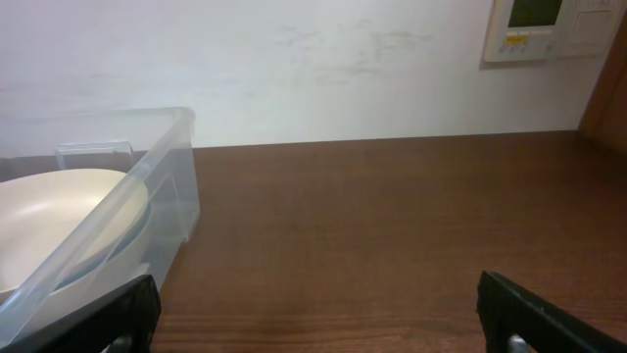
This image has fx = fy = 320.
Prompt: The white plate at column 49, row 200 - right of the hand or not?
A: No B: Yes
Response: A

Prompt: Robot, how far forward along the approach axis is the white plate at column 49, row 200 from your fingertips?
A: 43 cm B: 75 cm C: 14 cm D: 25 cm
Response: D

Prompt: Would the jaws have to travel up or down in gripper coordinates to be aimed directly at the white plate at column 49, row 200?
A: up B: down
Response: B

